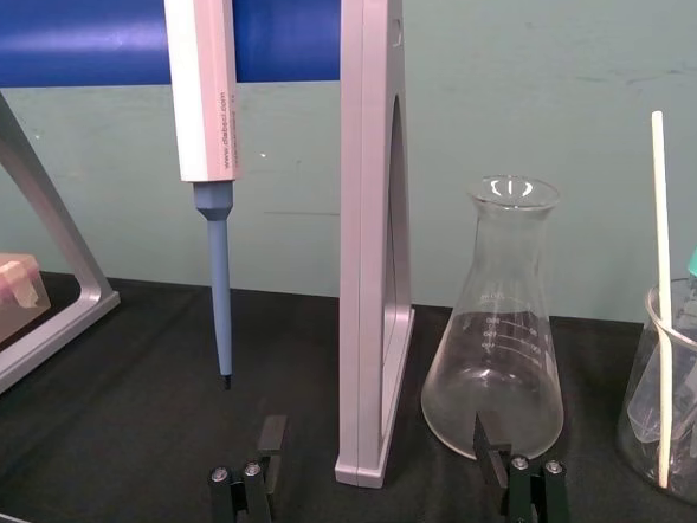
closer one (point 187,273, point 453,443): point 453,443
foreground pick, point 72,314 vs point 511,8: point 72,314
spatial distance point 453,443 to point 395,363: 7 cm
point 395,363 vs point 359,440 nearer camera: point 359,440
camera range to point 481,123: 58 cm
